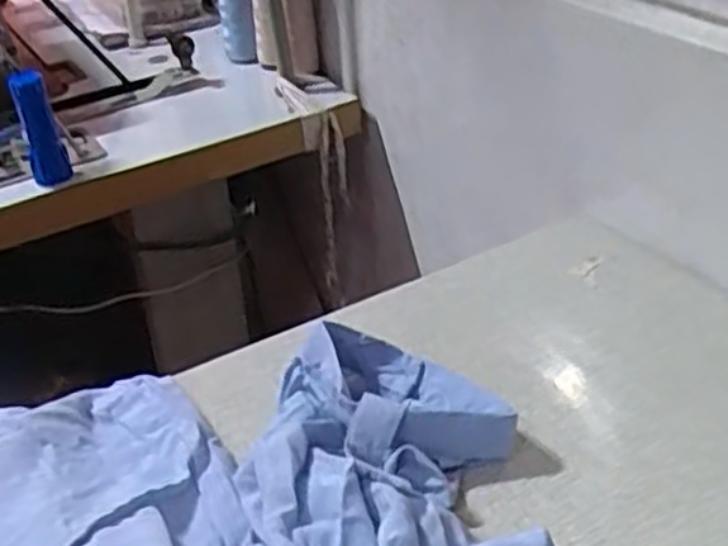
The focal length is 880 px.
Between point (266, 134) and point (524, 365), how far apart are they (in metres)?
0.41

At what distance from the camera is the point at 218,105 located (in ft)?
3.03

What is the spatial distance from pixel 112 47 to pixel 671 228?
711 mm

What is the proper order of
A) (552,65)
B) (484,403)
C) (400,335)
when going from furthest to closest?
(552,65) > (400,335) > (484,403)

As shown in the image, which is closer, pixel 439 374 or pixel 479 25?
pixel 439 374

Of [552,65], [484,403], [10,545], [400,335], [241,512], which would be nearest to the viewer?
[10,545]

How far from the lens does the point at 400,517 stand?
38.1 cm

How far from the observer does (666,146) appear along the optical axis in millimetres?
583

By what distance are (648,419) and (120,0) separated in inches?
33.48

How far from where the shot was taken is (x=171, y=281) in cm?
95.9

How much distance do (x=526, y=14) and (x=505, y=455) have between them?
35.9 centimetres

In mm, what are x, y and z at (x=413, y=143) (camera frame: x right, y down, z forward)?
(47, -124, 846)

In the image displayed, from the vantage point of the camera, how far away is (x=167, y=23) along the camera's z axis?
1.07 meters

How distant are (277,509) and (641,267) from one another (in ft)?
1.12

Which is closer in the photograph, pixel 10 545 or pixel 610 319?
pixel 10 545

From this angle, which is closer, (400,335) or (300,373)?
(300,373)

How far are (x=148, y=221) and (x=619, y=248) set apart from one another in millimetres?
496

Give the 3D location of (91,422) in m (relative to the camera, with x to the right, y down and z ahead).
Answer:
(-0.155, 0.085, 0.492)

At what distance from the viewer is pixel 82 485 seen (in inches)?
16.53

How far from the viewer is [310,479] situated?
0.41 metres

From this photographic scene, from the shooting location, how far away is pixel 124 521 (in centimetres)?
38.9

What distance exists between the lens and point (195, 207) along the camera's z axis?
94.0 centimetres

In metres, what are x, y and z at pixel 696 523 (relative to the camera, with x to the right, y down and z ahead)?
(0.160, 0.121, 0.425)
